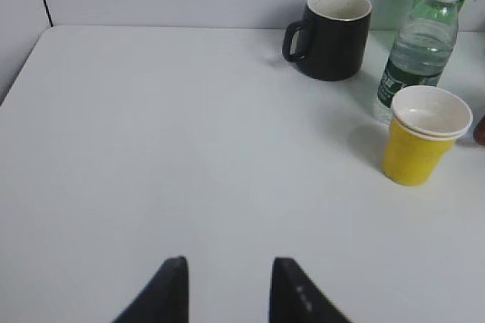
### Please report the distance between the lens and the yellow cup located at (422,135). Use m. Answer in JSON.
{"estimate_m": 0.416}

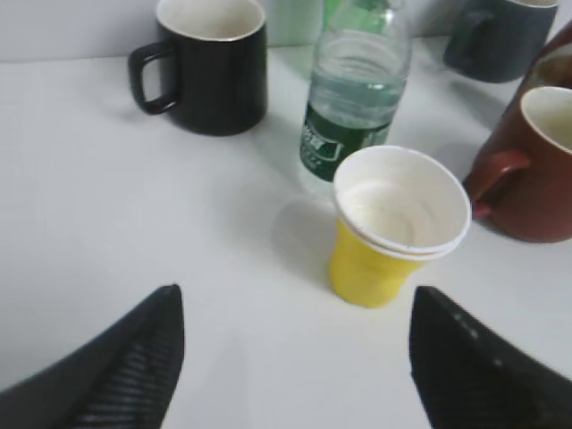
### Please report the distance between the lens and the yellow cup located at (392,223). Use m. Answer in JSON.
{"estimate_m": 0.260}

